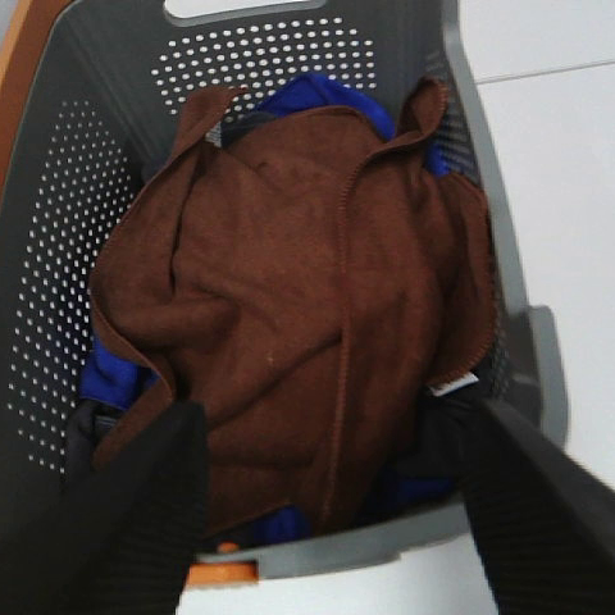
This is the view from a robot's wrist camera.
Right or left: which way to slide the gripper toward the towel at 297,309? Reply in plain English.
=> The towel at 297,309? left.
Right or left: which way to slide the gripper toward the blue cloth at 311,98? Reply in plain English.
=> The blue cloth at 311,98? left.
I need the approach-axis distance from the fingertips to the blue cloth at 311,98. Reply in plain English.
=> About 420 mm.
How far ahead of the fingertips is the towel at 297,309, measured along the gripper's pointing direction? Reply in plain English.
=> 208 mm ahead.
